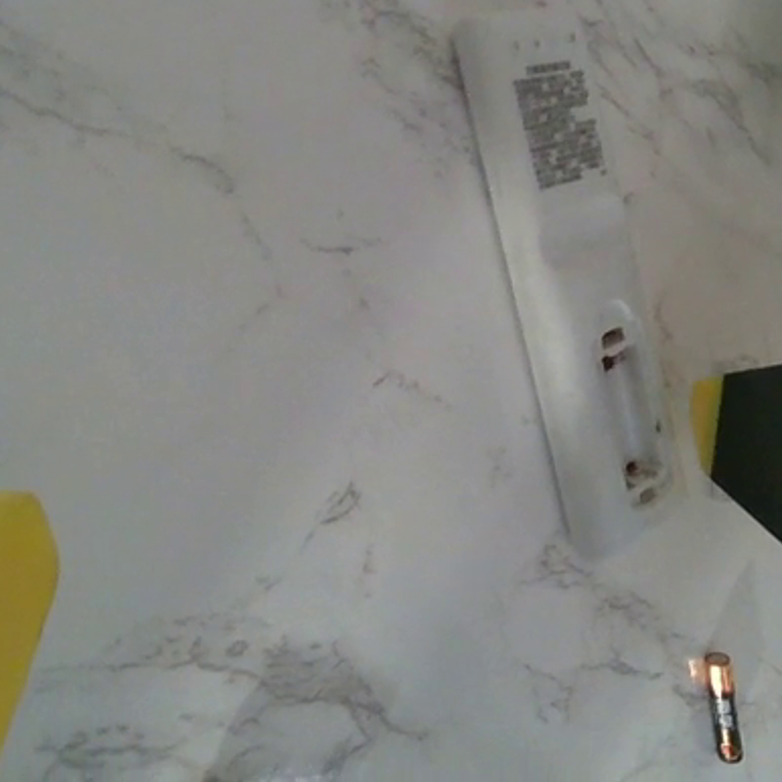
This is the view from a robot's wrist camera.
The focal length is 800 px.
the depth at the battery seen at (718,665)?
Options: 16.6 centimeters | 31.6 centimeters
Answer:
31.6 centimeters
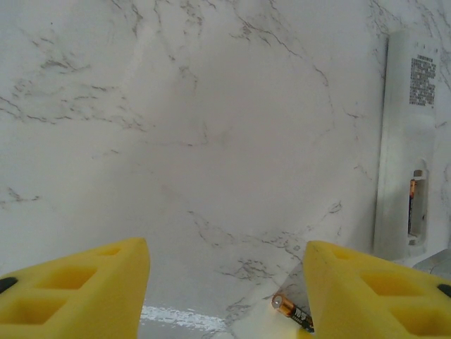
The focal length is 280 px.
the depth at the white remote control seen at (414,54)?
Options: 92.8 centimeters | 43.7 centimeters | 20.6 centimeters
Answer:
20.6 centimeters
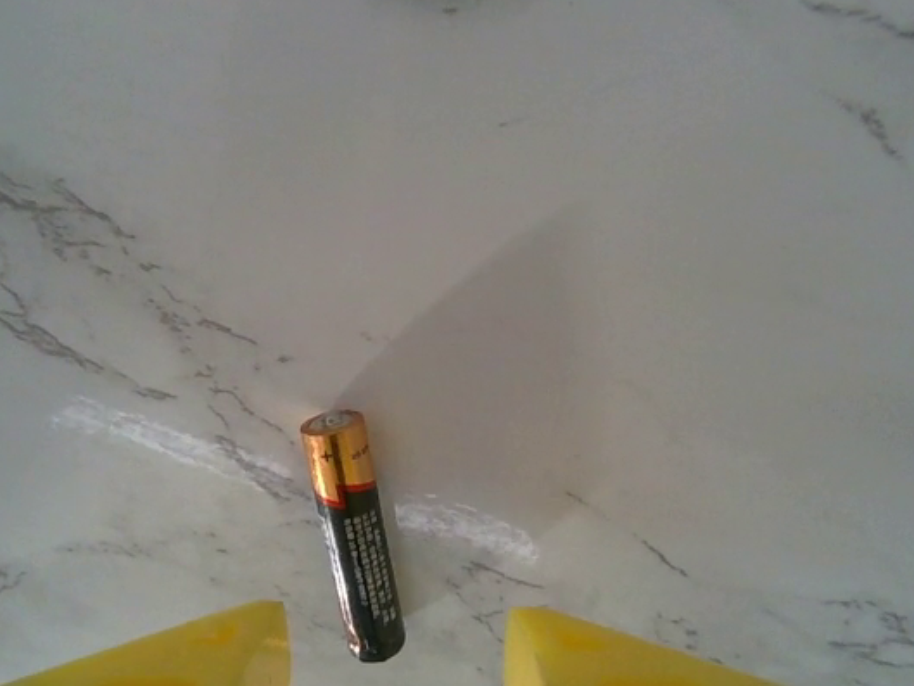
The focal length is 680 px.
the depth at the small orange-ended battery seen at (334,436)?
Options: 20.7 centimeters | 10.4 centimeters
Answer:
10.4 centimeters
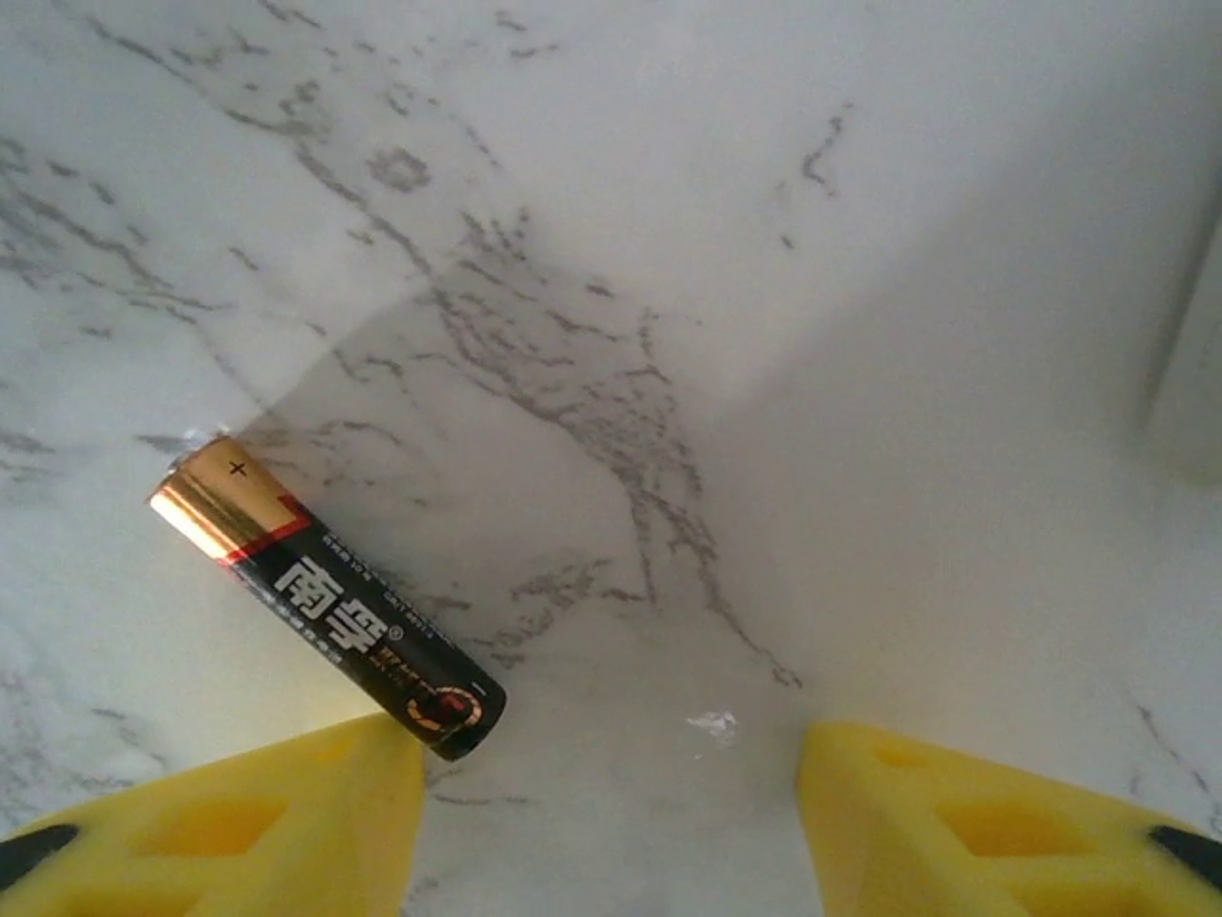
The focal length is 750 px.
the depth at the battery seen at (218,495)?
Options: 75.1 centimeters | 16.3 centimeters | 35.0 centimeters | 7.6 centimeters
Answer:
7.6 centimeters
